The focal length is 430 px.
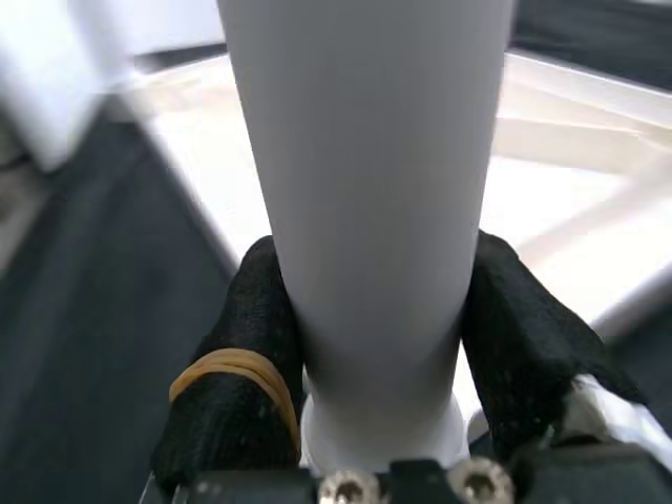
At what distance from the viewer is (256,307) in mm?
70

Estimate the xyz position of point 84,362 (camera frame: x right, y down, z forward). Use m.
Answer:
(-0.143, 0.065, 0.240)

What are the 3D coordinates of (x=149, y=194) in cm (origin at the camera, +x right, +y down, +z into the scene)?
(-16.3, -4.6, 37.0)

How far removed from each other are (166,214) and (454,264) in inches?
12.75

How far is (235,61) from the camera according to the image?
0.059m

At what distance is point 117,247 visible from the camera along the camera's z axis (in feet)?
1.040

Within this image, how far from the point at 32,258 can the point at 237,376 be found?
0.327 meters

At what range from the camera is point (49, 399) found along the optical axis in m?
0.223

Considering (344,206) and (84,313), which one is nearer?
(344,206)

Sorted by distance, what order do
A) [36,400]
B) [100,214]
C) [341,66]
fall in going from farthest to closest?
[100,214], [36,400], [341,66]

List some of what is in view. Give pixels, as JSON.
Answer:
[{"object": "yellow rubber band", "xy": [236, 370]}]

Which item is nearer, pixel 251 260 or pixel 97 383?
pixel 251 260

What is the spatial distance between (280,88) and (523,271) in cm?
4.9

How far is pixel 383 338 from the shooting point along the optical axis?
69mm

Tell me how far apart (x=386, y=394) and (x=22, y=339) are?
26.4 cm

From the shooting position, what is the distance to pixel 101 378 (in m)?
0.232

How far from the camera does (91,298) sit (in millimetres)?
277

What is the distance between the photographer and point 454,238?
2.45 inches
